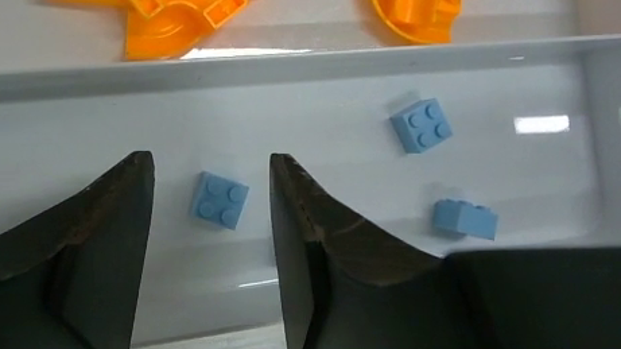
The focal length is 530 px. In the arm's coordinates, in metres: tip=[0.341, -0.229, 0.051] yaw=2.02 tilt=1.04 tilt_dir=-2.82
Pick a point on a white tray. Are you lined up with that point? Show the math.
White tray: at (12, 103)
Where the gripper would land if lowered straight down: (198, 168)
Offset right in the image ≈ -0.064 m
Offset up in the image ≈ 0.022 m
Image right, in the arm's axes = (cos(yaw), sin(yaw)) = (cos(2.02), sin(2.02)) = (-0.434, 0.901)
Image up, in the arm's axes = (-sin(yaw), cos(yaw)) = (-0.901, -0.434)
Move = offset right · image right + offset up · image up = -0.064 · (-0.434, 0.901) + 0.022 · (-0.901, -0.434) = (0.008, -0.067) m
Goal = tip + move = (0.341, -0.229) + (0.008, -0.067) = (0.349, -0.296) m
Distance to move = √(0.008² + (-0.067)²) = 0.067 m
Lined up (within 0.02 m)? 0.067 ≥ 0.02, so no
